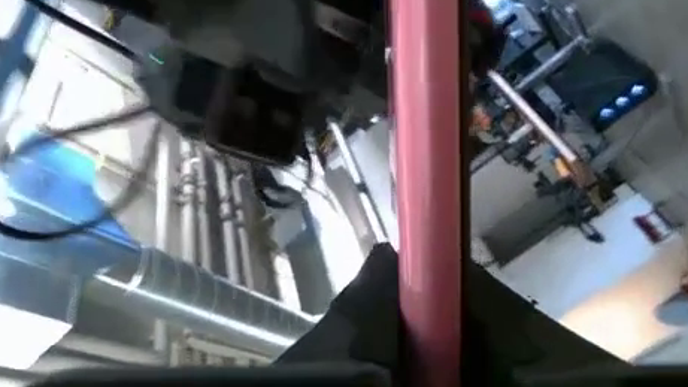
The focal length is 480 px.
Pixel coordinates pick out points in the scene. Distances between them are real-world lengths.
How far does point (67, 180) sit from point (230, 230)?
4.011 ft

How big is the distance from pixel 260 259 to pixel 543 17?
9.376 ft

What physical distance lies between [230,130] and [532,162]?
3574 mm

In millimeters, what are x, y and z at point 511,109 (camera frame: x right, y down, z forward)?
(1213, -606, 3427)

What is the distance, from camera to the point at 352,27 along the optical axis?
0.20 m

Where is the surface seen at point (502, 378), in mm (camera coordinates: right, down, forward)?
(21, 25, 64)

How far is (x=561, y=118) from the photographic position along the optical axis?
3181 millimetres

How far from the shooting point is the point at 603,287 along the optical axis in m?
3.96

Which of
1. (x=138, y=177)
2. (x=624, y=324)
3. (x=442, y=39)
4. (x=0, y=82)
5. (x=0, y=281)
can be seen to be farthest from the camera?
(x=624, y=324)

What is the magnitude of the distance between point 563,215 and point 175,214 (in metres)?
2.90

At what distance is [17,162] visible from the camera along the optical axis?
107.75 inches

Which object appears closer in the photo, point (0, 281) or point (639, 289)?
point (0, 281)

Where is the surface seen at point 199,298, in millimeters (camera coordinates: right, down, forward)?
(-795, 577, 2739)

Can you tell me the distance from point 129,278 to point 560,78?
2898mm

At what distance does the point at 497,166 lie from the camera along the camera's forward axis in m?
3.71

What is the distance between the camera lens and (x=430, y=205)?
70mm

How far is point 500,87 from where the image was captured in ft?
10.75

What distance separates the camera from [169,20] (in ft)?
0.56

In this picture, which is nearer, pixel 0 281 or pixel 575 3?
pixel 0 281

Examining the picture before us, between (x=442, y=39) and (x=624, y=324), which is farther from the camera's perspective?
(x=624, y=324)

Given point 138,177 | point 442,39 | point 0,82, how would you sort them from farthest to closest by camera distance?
1. point 138,177
2. point 0,82
3. point 442,39

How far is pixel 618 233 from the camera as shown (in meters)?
4.09

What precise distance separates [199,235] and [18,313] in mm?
1496
